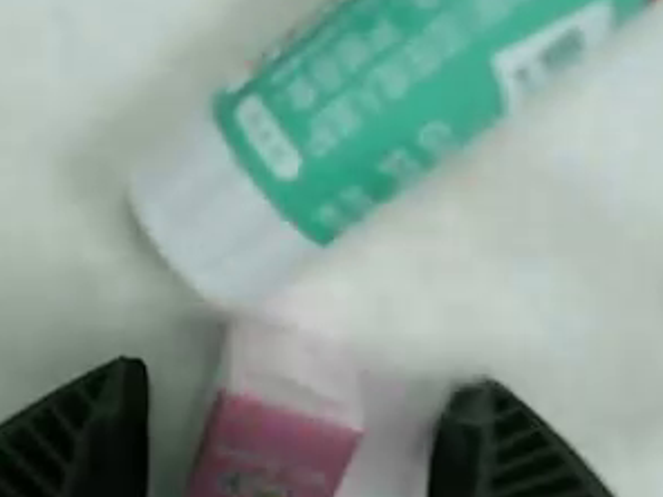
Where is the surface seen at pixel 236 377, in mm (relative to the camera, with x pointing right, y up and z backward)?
(-11, -15, -114)

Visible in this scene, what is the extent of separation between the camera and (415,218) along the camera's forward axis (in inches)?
4.79

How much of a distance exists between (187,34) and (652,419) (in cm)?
7.4

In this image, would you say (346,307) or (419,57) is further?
(346,307)

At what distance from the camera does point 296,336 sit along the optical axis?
4.98 inches

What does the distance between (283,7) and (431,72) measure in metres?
0.026

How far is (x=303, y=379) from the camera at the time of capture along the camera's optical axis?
0.119 m

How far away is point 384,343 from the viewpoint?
128 millimetres

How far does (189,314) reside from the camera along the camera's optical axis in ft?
0.419

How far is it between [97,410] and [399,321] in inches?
1.52

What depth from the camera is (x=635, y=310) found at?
125 mm

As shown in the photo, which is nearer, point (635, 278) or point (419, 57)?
point (419, 57)

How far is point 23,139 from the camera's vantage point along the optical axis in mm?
120

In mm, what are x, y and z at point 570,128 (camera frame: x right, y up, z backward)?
(26, 13, -117)

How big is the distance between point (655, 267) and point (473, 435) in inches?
1.18

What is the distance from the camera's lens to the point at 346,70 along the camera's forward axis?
9.5cm

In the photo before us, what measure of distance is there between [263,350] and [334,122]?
0.119 feet

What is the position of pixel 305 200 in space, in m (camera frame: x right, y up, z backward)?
(-0.003, 0.005, -0.099)

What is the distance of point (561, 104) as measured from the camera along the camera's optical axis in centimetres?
11.6

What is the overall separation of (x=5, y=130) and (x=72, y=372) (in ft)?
0.110
